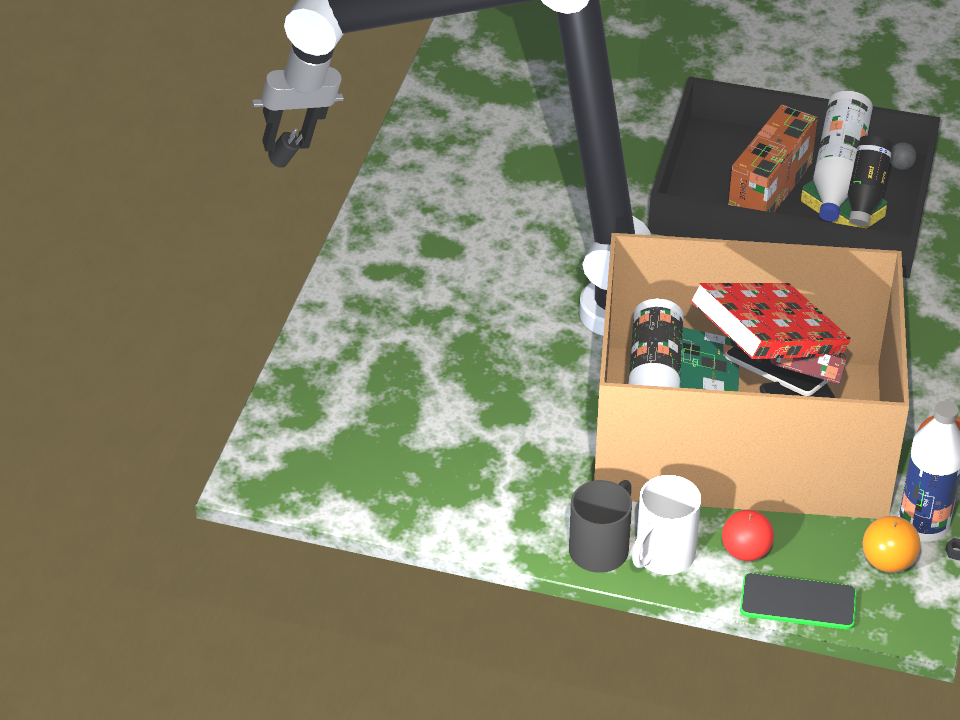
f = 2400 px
Out of the surface at (x=842, y=476) and the ball seen at (x=903, y=156), which one is the farther away?
the ball seen at (x=903, y=156)
distance from camera to the bottle seen at (x=933, y=474), in metres?
3.13 m
Who's farther from the camera here, the surface at (x=107, y=487) or the surface at (x=313, y=103)?
the surface at (x=107, y=487)
